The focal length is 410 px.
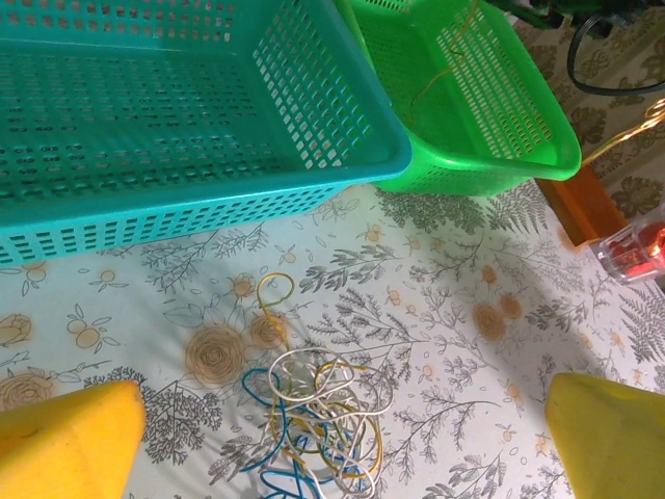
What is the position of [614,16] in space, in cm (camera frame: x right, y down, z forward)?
(16.6, -14.0, 23.9)

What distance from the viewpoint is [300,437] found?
0.271 metres

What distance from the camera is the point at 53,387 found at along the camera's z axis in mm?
228

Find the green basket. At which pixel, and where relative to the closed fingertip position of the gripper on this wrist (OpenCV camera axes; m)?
[540, 146], offset (0.232, -0.153, 0.365)

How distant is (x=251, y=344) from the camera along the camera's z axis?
0.287 m

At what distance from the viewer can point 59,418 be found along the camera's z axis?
74 millimetres

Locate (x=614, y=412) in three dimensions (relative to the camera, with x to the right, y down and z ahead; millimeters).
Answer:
(50, 29, 72)

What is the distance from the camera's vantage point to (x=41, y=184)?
10.72 inches

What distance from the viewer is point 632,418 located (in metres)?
0.069

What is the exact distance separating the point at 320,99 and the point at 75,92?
195 millimetres

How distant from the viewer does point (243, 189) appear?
215 mm

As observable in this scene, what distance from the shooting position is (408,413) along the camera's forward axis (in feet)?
1.027

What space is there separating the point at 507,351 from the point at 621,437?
1.123 feet

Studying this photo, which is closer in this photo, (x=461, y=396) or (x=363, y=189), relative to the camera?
(x=461, y=396)

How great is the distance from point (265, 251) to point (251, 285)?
1.29 inches

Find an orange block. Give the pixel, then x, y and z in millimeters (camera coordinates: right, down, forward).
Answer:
(587, 203), at (345, -64, 550)

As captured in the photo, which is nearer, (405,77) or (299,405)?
(299,405)

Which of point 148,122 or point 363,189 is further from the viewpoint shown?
point 363,189

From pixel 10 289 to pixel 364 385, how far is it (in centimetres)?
24.1
